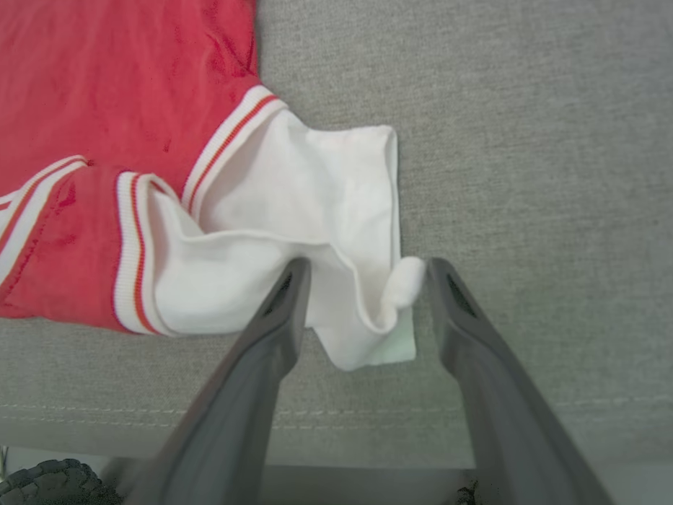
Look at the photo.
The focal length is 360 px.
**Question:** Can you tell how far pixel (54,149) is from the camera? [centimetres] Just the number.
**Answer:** 16.9

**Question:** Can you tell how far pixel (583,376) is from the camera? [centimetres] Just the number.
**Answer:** 11.2

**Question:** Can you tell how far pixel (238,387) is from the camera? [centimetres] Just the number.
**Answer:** 7.0

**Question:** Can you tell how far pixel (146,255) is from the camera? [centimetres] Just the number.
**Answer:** 12.4

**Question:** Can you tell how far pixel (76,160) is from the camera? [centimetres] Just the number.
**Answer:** 16.0

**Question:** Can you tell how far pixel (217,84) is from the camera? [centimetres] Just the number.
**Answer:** 14.5

